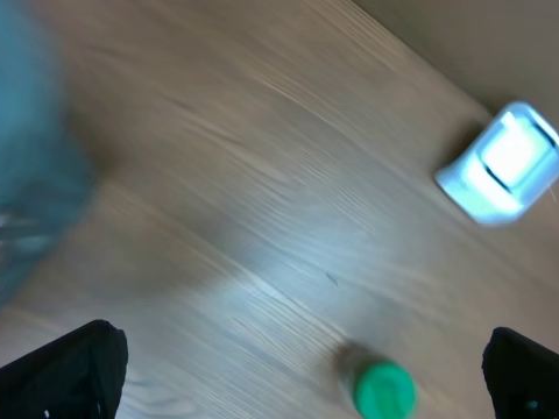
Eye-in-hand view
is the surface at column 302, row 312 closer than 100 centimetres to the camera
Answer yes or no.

Yes.

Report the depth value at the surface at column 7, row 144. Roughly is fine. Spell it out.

Forty centimetres.

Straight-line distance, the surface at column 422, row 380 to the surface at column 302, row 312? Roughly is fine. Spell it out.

Nineteen centimetres.

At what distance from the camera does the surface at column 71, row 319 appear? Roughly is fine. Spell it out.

Forty-two centimetres.

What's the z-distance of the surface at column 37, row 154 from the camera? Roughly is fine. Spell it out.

Forty centimetres.

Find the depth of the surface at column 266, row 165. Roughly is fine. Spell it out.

Forty-seven centimetres.

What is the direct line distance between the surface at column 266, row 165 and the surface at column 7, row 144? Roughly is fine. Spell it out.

Twenty-seven centimetres.

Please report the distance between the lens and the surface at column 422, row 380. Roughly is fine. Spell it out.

Forty-eight centimetres.

